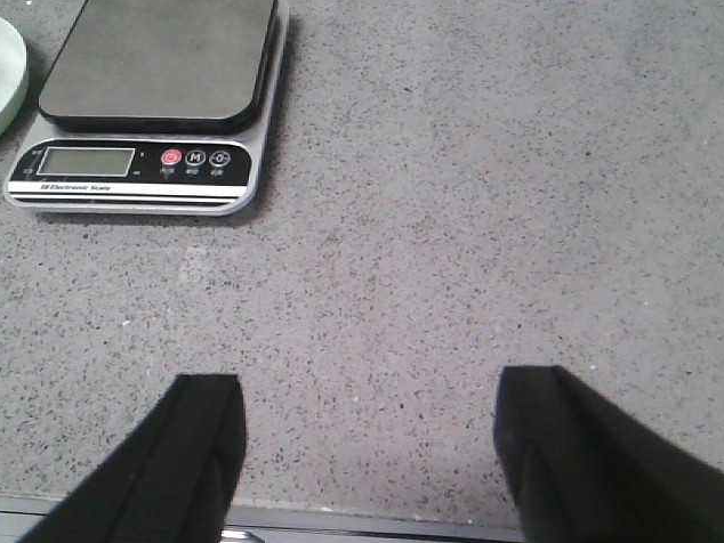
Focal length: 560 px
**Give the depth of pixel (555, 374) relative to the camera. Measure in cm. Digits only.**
9.8

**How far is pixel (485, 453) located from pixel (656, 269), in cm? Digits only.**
14.1

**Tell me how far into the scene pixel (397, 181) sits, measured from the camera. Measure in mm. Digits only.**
346

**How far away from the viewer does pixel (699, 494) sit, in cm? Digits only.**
6.7

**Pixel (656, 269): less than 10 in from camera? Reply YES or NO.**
NO

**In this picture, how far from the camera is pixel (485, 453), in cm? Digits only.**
26.1

